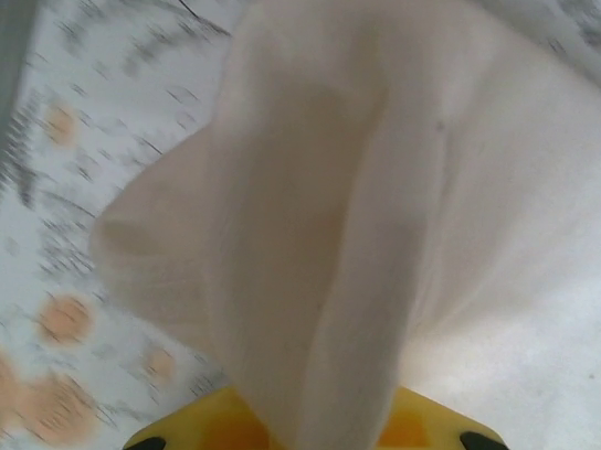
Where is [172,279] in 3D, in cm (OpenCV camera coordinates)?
(-4.6, 2.0, 15.6)

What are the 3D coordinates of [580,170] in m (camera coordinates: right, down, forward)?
(0.092, -0.018, 0.140)

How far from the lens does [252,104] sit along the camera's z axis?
15.2cm

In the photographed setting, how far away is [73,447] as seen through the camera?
0.18 metres

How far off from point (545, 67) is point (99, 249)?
0.584 feet

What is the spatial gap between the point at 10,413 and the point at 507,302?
0.676 ft

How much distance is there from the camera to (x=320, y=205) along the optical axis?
13.5cm

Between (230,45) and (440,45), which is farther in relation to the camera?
(230,45)

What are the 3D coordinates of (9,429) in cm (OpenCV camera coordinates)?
(-12.6, 8.8, 18.4)

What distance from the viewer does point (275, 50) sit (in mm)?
157

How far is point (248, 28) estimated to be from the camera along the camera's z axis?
0.533 feet

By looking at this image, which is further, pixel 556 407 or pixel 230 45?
pixel 230 45

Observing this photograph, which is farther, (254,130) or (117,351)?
(117,351)

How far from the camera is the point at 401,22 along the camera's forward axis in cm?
14.9

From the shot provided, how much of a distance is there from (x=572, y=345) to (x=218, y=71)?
16.4 cm

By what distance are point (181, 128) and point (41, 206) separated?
0.230 feet

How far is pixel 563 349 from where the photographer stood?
5.64 inches

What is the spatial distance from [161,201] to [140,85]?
50 mm

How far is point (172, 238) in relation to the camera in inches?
6.32

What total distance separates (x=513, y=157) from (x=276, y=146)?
0.258ft

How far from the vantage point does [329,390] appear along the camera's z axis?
3.04 inches
